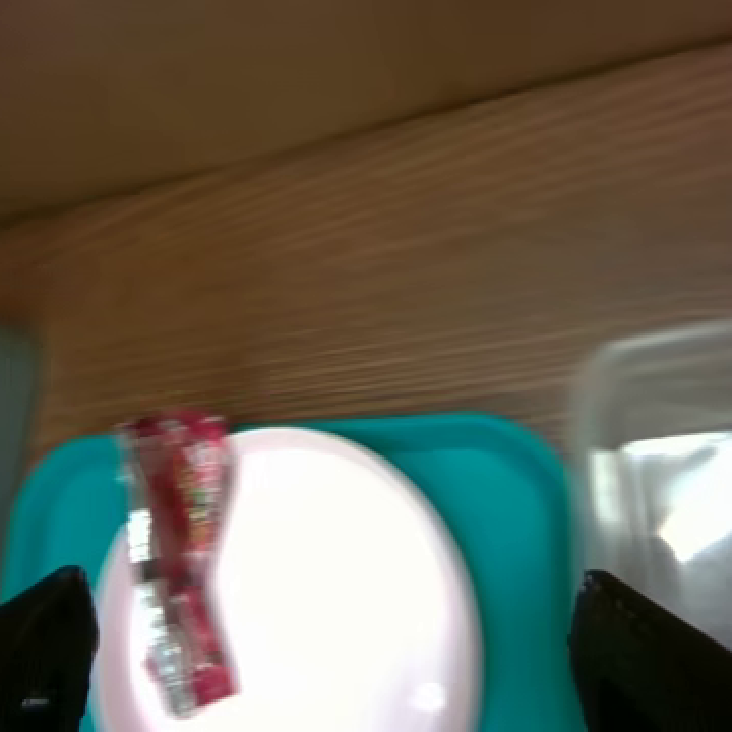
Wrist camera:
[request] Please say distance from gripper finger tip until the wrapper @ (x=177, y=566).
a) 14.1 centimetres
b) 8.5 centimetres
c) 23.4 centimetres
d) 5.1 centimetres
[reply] c)
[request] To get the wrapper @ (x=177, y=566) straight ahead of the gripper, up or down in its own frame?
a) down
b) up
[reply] a)
